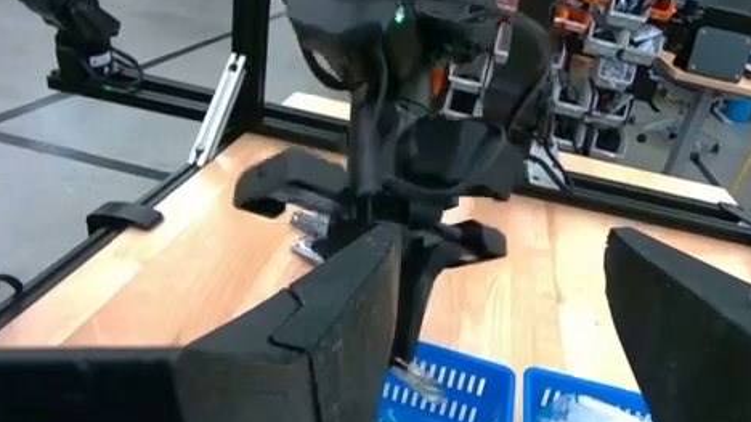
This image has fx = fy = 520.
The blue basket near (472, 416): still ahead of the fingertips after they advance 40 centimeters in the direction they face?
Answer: no
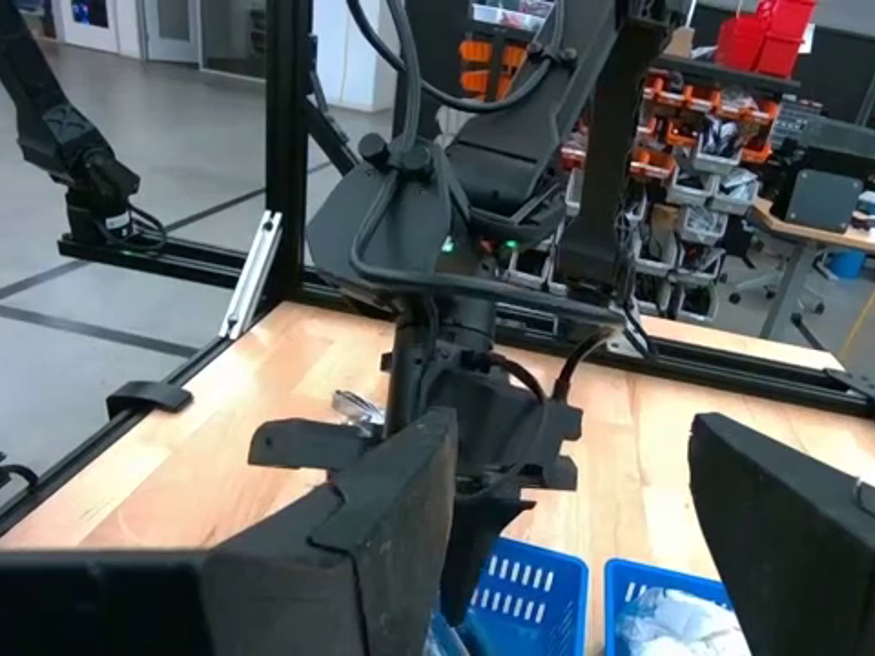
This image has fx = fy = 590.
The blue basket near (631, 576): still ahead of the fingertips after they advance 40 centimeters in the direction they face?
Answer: no
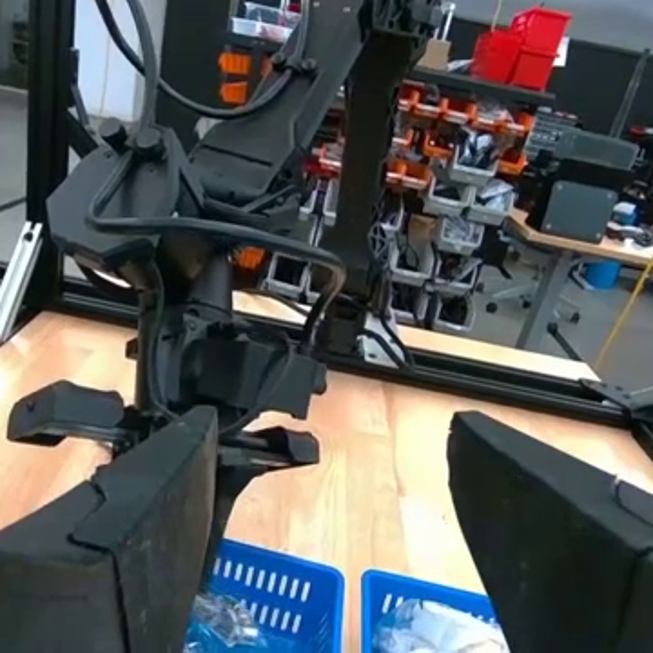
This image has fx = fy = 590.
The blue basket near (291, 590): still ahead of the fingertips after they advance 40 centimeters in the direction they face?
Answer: no
